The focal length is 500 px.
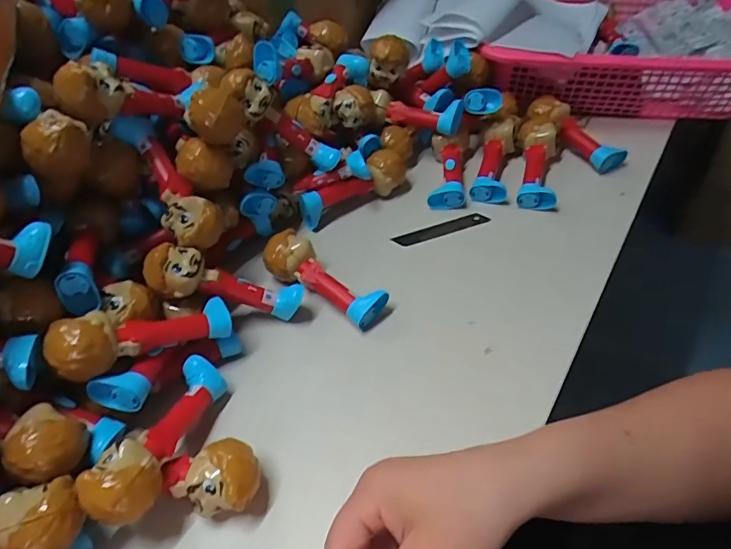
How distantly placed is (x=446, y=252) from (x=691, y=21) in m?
0.517

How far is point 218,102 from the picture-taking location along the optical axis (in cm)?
41.0

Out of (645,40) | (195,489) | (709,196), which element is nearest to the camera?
(195,489)

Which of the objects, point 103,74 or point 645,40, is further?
point 645,40

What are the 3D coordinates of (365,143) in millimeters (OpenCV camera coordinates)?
(0, -142, 546)

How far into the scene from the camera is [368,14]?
0.705m

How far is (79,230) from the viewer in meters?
0.402

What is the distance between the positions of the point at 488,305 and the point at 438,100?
239mm

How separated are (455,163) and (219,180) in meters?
0.250

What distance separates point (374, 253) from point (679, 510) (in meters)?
0.324

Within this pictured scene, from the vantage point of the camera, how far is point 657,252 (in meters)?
1.331

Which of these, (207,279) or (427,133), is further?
(427,133)

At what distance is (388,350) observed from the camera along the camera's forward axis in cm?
44.2

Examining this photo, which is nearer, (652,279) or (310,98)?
(310,98)

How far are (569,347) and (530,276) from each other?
106 mm

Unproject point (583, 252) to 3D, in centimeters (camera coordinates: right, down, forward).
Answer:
(23.7, -2.4, 54.7)

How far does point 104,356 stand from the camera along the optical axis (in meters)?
0.341

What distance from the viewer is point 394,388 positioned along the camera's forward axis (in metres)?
0.441

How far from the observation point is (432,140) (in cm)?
58.4

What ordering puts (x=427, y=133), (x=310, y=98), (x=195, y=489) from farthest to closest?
(x=427, y=133) → (x=310, y=98) → (x=195, y=489)

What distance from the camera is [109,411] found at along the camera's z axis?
1.168 feet

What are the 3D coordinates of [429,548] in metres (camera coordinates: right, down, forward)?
(0.033, 0.139, 0.256)

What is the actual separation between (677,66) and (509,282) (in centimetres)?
30.2
